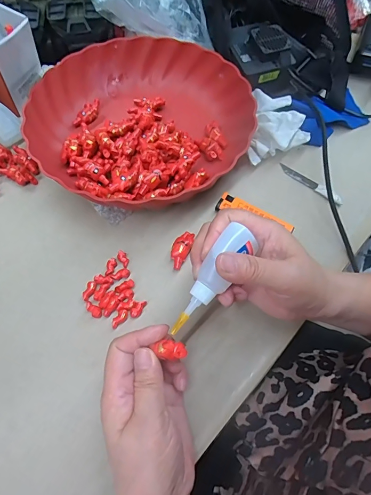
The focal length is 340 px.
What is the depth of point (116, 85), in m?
0.364
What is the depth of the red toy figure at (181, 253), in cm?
33.6
